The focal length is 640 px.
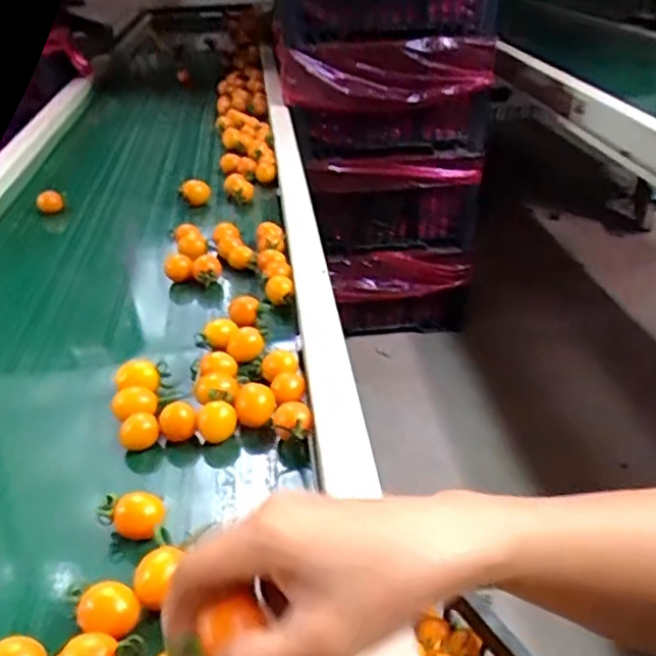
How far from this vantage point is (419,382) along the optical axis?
132.2 centimetres

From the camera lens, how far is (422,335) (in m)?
1.503

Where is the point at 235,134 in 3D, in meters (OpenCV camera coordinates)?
(-0.155, -0.325, 1.077)

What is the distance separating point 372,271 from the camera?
139.1 cm

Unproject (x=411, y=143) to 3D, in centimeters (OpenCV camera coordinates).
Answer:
(16.0, -35.6, 123.3)

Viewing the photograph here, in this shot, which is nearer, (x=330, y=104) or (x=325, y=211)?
(x=330, y=104)

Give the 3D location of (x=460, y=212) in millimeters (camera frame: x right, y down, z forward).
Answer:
(282, -245, 1357)

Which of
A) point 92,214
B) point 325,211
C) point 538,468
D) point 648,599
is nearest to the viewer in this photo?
point 648,599

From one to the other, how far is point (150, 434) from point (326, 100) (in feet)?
2.801

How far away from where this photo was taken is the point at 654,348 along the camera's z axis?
138.9 centimetres

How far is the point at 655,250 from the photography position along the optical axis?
1.798 metres

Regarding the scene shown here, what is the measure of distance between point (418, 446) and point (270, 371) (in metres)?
0.662

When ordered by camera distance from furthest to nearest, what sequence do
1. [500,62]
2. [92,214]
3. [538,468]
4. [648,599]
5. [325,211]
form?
1. [500,62]
2. [325,211]
3. [538,468]
4. [92,214]
5. [648,599]

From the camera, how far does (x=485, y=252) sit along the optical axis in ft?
4.697

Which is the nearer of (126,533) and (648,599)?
(648,599)

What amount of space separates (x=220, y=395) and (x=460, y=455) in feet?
2.415

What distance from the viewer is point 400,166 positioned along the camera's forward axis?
126.5 centimetres

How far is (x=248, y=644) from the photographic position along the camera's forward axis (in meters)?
0.258

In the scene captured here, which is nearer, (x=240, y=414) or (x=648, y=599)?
(x=648, y=599)

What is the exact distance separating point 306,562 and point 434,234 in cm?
116.7

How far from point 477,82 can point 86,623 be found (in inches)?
43.77

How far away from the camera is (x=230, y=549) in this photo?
0.265 metres

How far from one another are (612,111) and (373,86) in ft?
1.359
